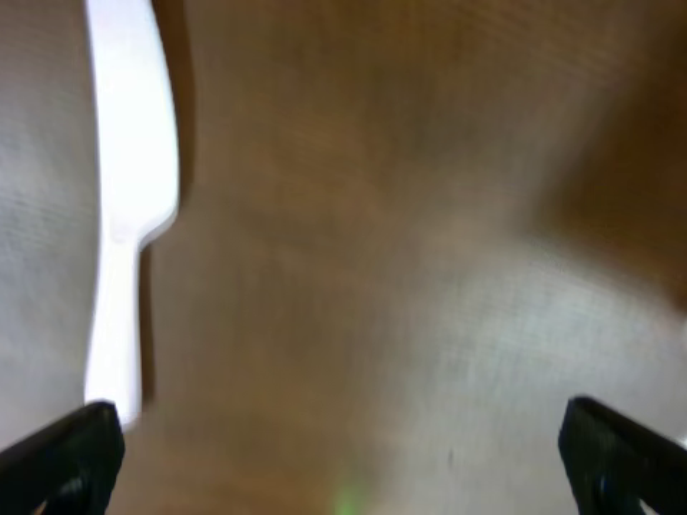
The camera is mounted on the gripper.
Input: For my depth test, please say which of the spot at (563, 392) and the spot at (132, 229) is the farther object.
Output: spot at (563, 392)
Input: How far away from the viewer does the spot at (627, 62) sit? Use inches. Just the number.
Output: 4.4
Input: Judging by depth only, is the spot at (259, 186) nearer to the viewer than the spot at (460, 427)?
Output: Yes.
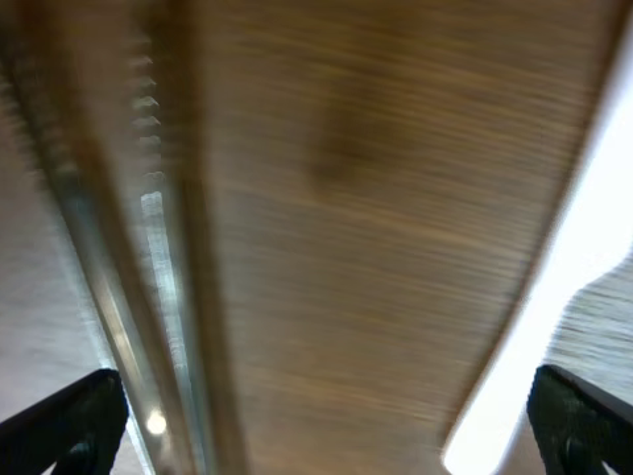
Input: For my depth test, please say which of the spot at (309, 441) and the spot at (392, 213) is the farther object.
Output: spot at (309, 441)
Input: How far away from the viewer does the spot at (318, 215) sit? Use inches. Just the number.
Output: 5.3
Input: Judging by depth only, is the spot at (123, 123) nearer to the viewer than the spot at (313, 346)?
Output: Yes.
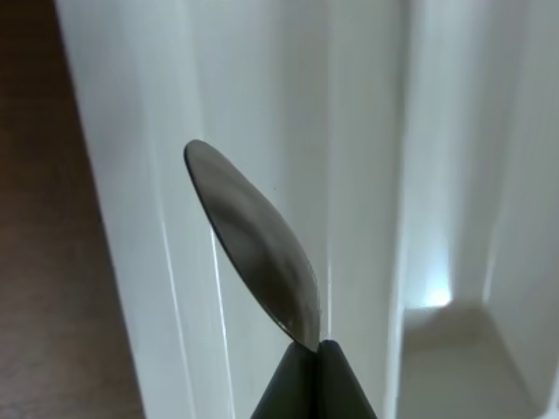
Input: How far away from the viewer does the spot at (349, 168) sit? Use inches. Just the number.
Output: 7.2
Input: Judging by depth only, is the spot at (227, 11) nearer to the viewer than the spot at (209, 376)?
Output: Yes.
